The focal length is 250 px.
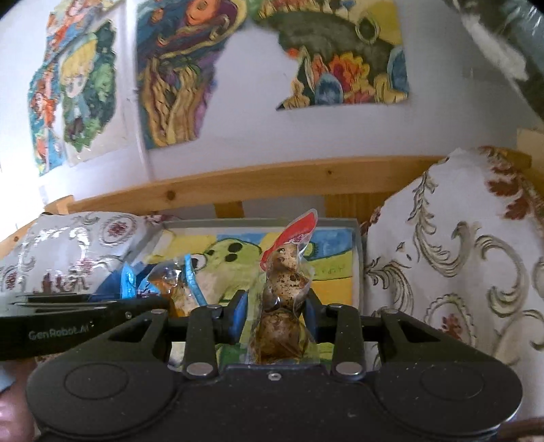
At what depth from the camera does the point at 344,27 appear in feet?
1.034

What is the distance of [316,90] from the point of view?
38.2 centimetres

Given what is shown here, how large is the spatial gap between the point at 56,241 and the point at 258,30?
529 millimetres

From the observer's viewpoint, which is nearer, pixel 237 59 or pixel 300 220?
pixel 300 220

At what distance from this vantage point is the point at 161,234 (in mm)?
441

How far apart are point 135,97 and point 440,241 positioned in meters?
0.594

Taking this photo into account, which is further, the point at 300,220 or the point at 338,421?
the point at 300,220

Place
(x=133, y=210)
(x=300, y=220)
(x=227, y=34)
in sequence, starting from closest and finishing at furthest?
(x=300, y=220) < (x=227, y=34) < (x=133, y=210)

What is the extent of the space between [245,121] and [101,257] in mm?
345

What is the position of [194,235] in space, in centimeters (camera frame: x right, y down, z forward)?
(-14.2, 0.1, 43.4)

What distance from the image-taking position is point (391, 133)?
38.8cm

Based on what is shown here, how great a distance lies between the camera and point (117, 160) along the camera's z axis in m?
0.501

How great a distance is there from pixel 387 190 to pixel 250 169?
0.720ft

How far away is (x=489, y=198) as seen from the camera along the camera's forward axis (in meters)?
0.181

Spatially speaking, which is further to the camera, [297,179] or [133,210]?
[133,210]

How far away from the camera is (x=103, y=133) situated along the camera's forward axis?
1.559ft

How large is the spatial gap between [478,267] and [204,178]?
0.407 m

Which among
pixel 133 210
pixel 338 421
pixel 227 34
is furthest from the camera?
pixel 133 210

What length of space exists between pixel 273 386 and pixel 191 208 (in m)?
0.435

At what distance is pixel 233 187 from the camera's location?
415 mm

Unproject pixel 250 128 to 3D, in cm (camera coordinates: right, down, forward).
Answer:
(-4.5, -19.2, 43.2)

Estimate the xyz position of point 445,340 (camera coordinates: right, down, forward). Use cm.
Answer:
(5.2, 3.2, 6.0)

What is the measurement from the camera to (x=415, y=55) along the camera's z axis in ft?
1.025
